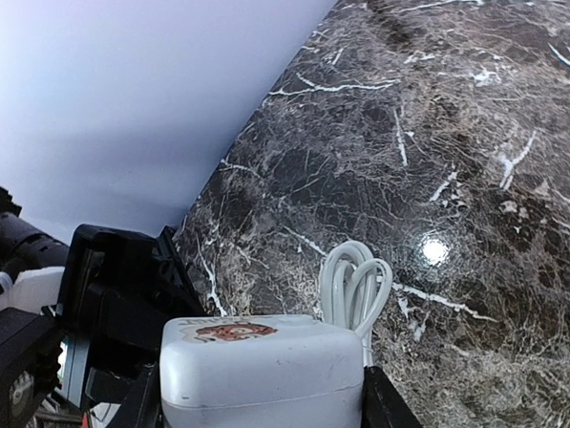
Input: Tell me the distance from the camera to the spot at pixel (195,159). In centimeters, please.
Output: 63.2cm.
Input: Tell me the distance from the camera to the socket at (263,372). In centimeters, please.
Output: 7.4cm.
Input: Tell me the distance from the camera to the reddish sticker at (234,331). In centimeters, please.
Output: 9.0cm.
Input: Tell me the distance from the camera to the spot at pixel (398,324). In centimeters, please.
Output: 27.2cm.
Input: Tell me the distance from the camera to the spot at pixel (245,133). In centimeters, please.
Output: 60.1cm.
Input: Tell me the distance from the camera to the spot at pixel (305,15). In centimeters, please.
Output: 60.9cm.
